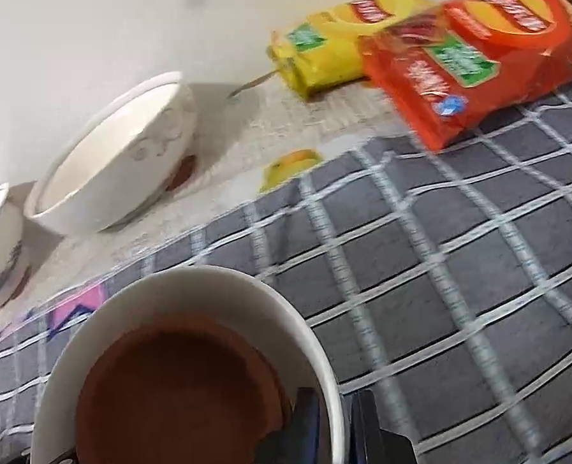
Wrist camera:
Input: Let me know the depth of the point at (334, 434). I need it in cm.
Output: 8.5 centimeters, roughly.
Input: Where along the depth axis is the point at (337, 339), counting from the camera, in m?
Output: Looks like 0.176 meters.
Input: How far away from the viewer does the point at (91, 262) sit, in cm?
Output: 31.6 centimeters from the camera.
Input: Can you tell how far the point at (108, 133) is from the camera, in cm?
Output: Looks like 41.3 centimeters.
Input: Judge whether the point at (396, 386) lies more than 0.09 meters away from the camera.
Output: Yes.
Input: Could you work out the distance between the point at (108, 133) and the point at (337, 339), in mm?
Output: 370 millimeters
